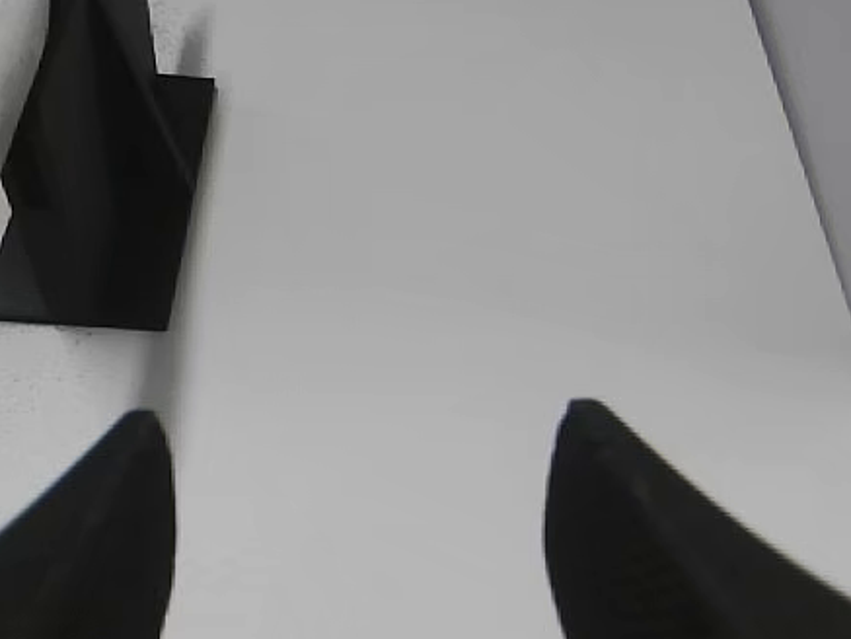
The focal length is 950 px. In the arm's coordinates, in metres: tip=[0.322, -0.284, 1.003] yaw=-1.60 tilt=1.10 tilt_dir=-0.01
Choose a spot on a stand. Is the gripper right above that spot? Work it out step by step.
Stand: pixel (110, 143)
Going straight down, the gripper lands: below the image
Error right in the image ≈ -0.109 m
Error up in the image ≈ 0.243 m
Image right, in the arm's axes = (cos(yaw), sin(yaw)) = (cos(-1.60), sin(-1.60)) = (-0.029, -1.000)
Image up, in the arm's axes = (-sin(yaw), cos(yaw)) = (1.000, -0.029)
Move = error right · image right + error up · image up = -0.109 · (-0.029, -1.000) + 0.243 · (1.000, -0.029) = (0.246, 0.102) m
Target = tip + move = (0.322, -0.284) + (0.246, 0.102) = (0.568, -0.182) m
Distance to move = √(0.246² + 0.102²) = 0.266 m
Lined up (within 0.02 m)? 0.266 ≥ 0.02, so no
